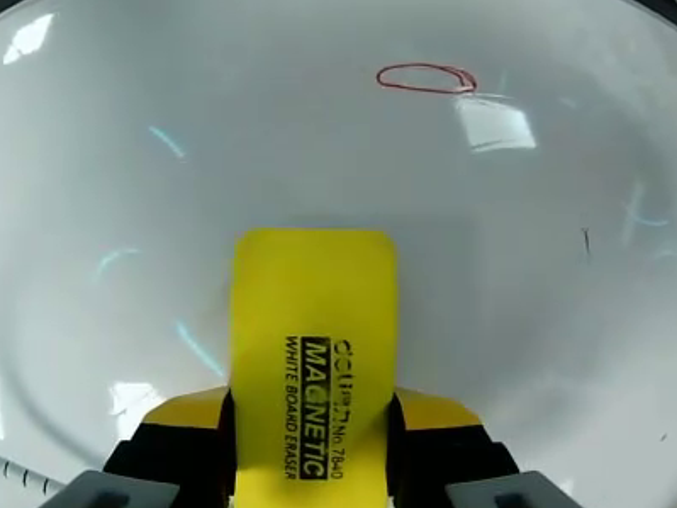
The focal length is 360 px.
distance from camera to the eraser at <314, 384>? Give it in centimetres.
9.0 cm.
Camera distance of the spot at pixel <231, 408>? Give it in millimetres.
88 mm.
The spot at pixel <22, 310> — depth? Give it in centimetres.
11.7 cm.
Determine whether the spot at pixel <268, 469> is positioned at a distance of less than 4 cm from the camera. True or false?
False.
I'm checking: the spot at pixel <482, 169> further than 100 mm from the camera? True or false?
True.
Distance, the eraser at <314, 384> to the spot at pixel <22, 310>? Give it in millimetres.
142 mm.
